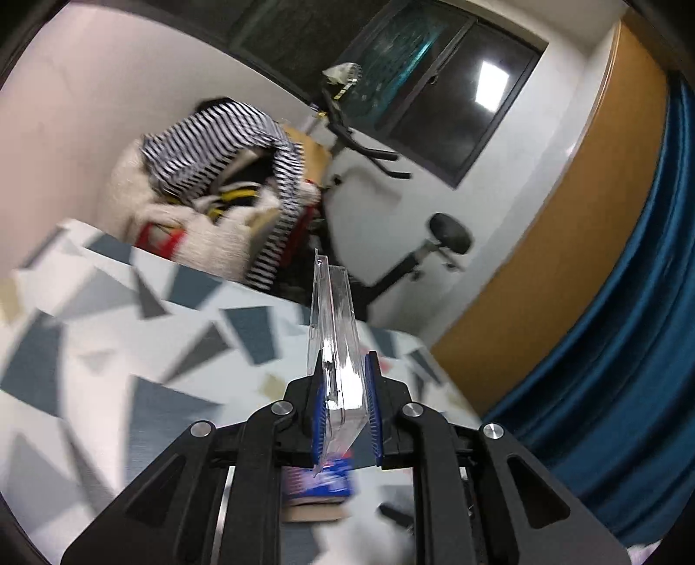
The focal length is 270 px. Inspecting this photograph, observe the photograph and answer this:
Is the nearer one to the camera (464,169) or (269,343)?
(269,343)

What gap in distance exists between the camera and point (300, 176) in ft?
2.577

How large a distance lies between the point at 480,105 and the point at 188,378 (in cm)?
163.2

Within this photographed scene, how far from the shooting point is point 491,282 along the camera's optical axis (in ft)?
2.186

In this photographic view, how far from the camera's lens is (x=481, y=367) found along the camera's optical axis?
0.714m

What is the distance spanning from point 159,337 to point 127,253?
0.204 meters

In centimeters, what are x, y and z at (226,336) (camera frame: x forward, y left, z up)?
(38.1, 18.4, -7.4)

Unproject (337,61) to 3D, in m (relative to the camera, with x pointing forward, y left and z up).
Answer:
(1.244, 0.054, 1.446)

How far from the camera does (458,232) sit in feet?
3.098

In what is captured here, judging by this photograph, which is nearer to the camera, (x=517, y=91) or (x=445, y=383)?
(x=445, y=383)

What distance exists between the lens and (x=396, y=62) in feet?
4.213

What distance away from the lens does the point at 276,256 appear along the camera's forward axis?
739 millimetres

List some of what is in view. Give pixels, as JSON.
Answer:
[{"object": "clear plastic case", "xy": [337, 348]}]

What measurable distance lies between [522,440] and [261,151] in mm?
1128

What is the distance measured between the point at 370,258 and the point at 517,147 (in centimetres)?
98.0

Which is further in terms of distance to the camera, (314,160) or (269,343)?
(314,160)

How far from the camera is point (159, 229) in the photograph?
573 millimetres

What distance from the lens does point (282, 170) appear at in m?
0.676
